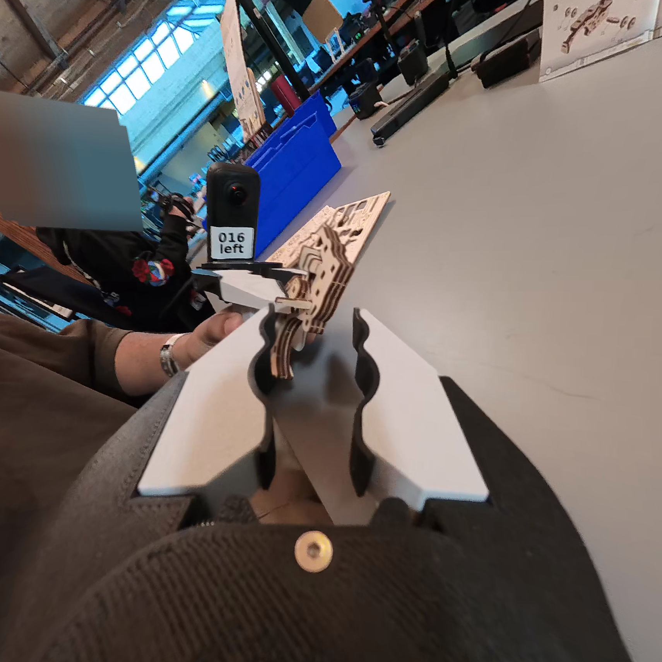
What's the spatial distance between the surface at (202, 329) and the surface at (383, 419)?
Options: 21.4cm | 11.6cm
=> 21.4cm
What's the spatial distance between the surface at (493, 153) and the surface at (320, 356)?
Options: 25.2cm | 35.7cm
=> 25.2cm
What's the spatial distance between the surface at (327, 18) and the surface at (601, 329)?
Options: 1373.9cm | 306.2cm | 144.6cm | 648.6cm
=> 306.2cm
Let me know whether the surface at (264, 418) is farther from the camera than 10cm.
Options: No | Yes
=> No
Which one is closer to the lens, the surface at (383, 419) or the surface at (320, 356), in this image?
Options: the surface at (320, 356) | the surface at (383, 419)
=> the surface at (383, 419)
